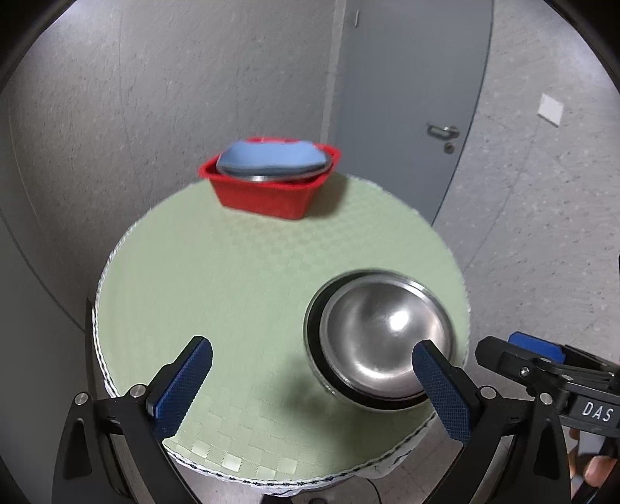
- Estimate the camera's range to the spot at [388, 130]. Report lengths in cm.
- About 115 centimeters
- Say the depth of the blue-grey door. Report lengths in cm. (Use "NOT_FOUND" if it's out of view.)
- About 86 centimeters
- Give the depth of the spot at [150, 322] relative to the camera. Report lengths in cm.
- About 28 centimeters
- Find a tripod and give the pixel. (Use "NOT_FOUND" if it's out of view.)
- NOT_FOUND
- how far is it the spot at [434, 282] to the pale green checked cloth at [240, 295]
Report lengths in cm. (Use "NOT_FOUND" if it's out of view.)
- About 28 centimeters
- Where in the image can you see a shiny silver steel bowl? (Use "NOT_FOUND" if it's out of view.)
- [384, 341]
